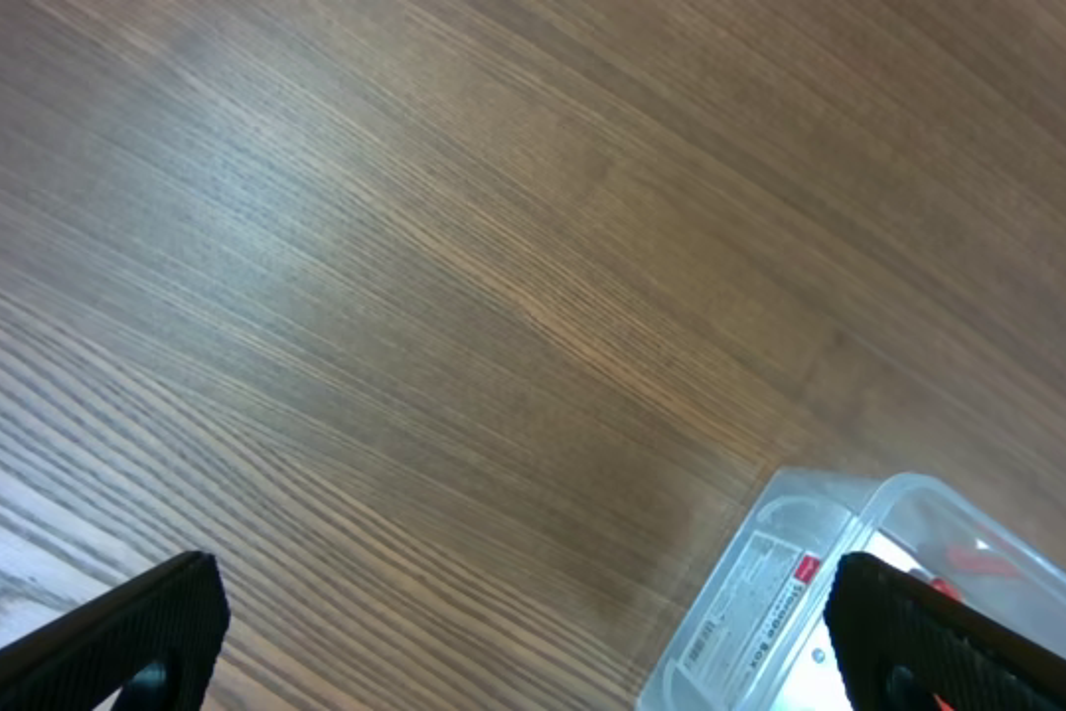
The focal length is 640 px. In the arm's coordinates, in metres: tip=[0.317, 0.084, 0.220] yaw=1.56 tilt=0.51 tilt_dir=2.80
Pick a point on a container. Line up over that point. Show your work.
Container: pixel (749, 658)
Spot straight below the gripper: (447, 435)
Gap right in the image ≈ 0.125 m
Gap up in the image ≈ -0.090 m
Image right, in the arm's axes = (cos(yaw), sin(yaw)) = (cos(1.56), sin(1.56)) = (0.011, 1.000)
Image up, in the arm's axes = (-sin(yaw), cos(yaw)) = (-1.000, 0.011)
Move = gap right · image right + gap up · image up = 0.125 · (0.011, 1.000) + (-0.090) · (-1.000, 0.011) = (0.091, 0.124) m
Goal = tip + move = (0.317, 0.084) + (0.091, 0.124) = (0.408, 0.208) m
Distance to move = √(0.091² + 0.124²) = 0.154 m
Lined up already (within 0.02 m)? 0.154 ≥ 0.02, so no
